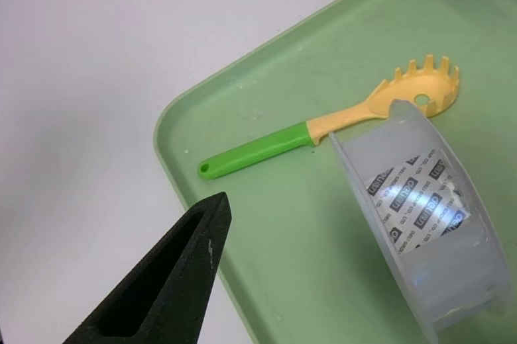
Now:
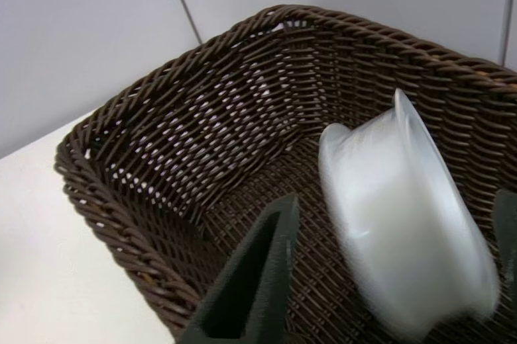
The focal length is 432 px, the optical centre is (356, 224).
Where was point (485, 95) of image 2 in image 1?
out of view
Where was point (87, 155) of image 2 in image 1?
out of view
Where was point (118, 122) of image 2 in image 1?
out of view
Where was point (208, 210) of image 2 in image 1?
out of view
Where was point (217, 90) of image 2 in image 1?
out of view
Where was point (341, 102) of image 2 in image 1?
out of view
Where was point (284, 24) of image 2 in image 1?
out of view
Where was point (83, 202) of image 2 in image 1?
out of view
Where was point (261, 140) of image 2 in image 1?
out of view
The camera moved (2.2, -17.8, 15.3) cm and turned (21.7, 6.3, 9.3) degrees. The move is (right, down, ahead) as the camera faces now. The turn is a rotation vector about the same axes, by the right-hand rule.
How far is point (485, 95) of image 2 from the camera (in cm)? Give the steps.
Same point in image 1: out of view, so can't triangulate
Estimated depth ~ 22.8 cm
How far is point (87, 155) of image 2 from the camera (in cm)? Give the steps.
Same point in image 1: out of view, so can't triangulate
Estimated depth ~ 25.6 cm
